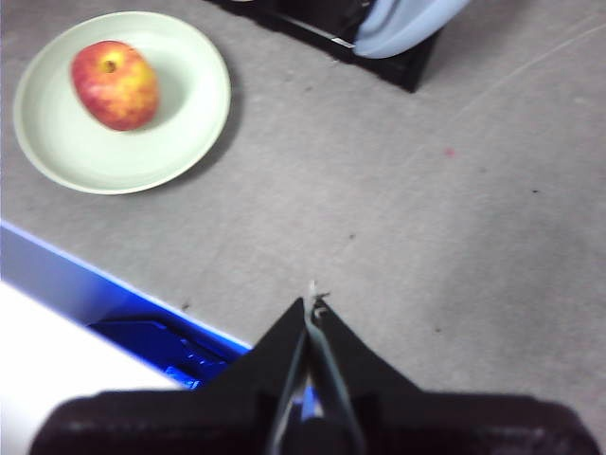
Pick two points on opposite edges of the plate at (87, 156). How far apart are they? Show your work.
Actual span ~ 20.1 cm
Edge pixels: (17, 138), (225, 68)
Apparent span = sqrt((225 - 17)**2 + (138 - 68)**2) = 219 px
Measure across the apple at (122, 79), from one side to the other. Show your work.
Actual span ~ 6.4 cm
Edge pixels: (86, 107), (146, 62)
Apparent span = sqrt((146 - 86)**2 + (107 - 62)**2) = 75 px
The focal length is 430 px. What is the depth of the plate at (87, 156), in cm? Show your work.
Distance from the camera = focal length * actual span / apparent span = 430 * 20.1 / 219 = 39.5 cm
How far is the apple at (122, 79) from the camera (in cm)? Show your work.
Distance from the camera = focal length * actual span / apparent span = 430 * 6.4 / 75 = 36.7 cm
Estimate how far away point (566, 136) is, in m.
0.439
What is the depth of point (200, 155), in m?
0.393
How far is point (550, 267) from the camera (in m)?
0.398
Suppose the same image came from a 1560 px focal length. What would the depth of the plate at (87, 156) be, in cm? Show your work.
Distance from the camera = focal length * actual span / apparent span = 1560 * 20.1 / 219 = 143.2 cm
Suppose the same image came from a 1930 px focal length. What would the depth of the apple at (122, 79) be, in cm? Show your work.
Distance from the camera = focal length * actual span / apparent span = 1930 * 6.4 / 75 = 164.7 cm
